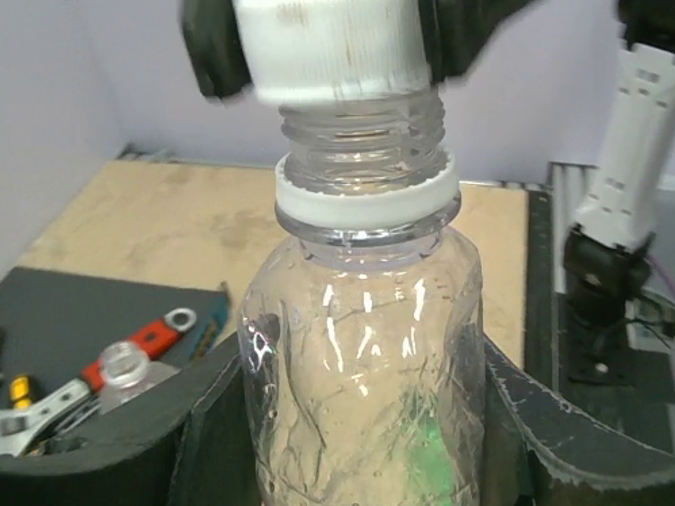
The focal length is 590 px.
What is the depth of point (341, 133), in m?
0.087
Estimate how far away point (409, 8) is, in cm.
7.8
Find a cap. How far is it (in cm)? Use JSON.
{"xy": [328, 19], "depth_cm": 7.8}
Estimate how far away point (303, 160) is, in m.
0.092
